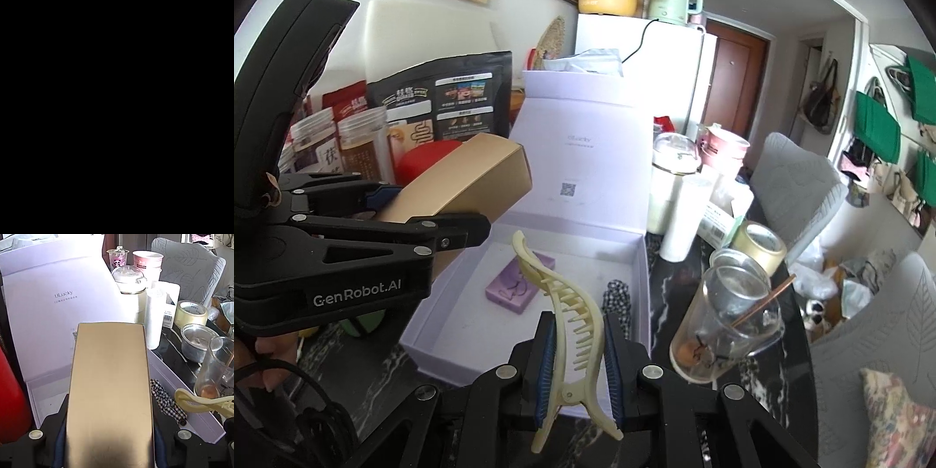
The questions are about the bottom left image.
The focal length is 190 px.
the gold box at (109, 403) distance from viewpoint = 9.4 cm
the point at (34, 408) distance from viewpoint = 24.5 cm
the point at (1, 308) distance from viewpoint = 26.8 cm
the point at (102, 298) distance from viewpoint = 34.9 cm
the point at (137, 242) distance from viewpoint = 283.0 cm
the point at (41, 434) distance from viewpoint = 7.6 cm
